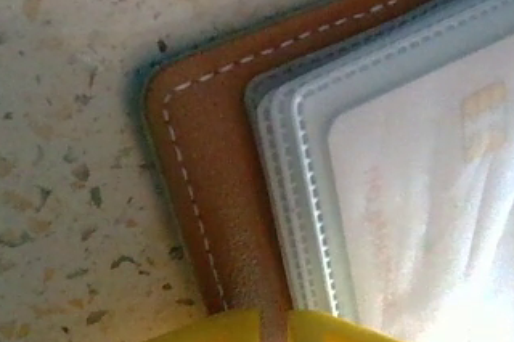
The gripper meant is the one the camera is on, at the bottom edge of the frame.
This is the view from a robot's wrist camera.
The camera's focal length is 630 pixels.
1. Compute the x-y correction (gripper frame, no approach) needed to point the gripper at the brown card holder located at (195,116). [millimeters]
left: 10 millimetres, up: 37 millimetres
